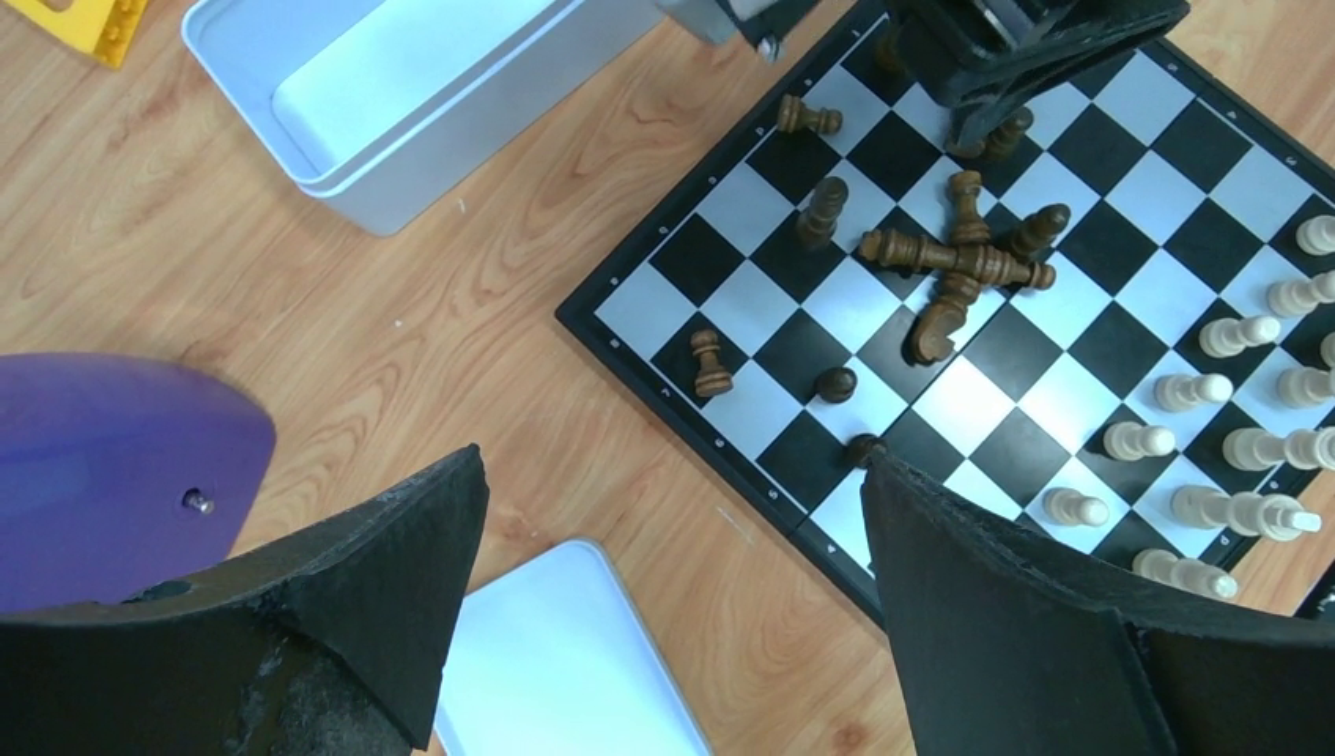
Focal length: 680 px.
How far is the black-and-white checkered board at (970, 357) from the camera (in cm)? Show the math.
Physical size ≈ 27.6 cm
Opposite edges: (796, 542), (1223, 90)
Size in pixels = √((1223 − 796)² + (542 − 90)²) = 622 px
Distance from the camera = focal length × physical size / size in pixels = 680 × 27.6 / 622 = 30.2 cm
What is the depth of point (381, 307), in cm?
32.6
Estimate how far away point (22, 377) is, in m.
0.245
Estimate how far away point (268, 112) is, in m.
0.324
